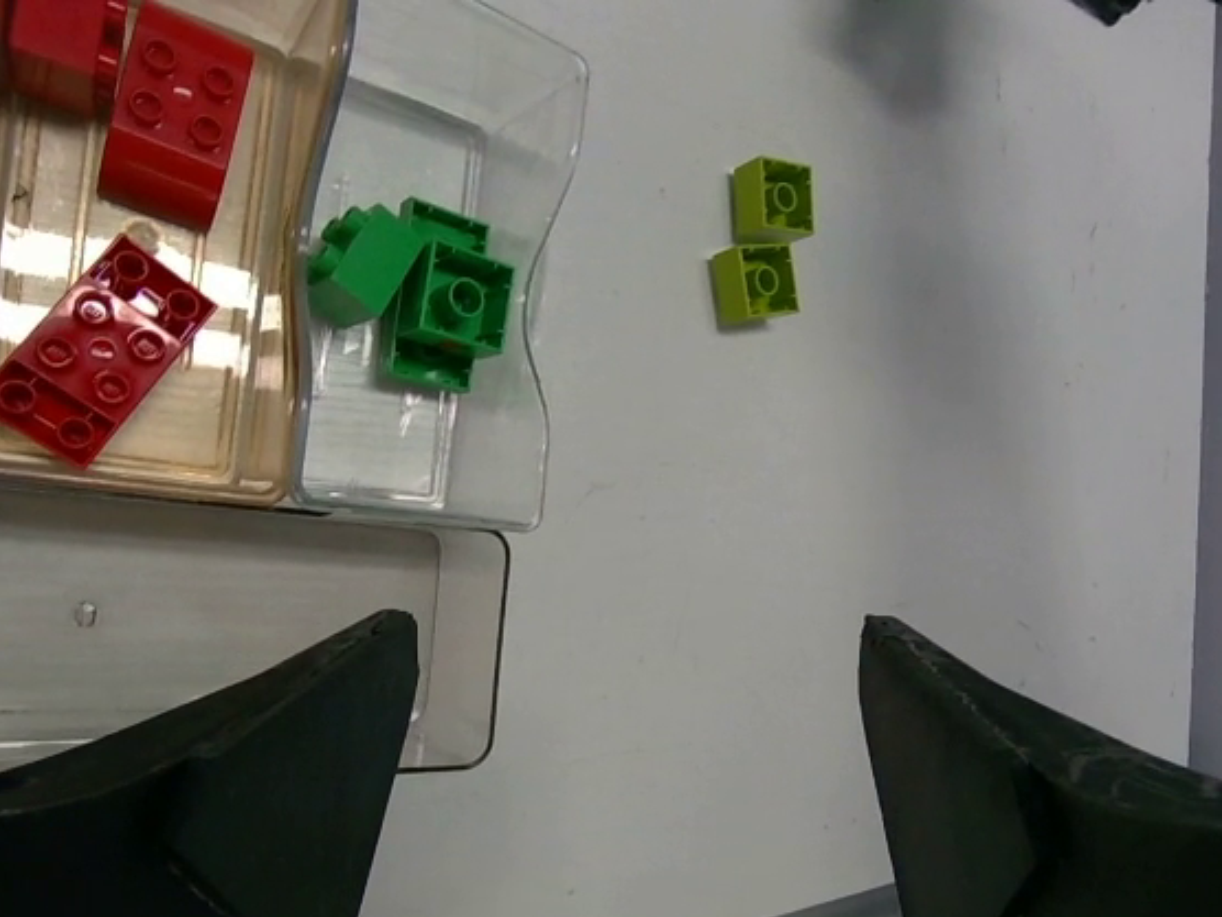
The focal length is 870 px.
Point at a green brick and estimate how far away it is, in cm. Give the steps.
Location: (772, 192)
Endpoints: (732, 201), (811, 197)
Apparent size = sqrt((811 - 732)^2 + (201 - 197)^2) = 79 px
True size: about 3.8 cm
Distance = focal length * true size / apparent size = 870 * 3.8 / 79 = 41.8 cm
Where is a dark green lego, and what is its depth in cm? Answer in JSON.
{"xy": [370, 251], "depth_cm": 27.3}
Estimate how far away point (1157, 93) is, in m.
0.627
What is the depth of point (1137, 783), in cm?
7.6
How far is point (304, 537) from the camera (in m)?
0.300
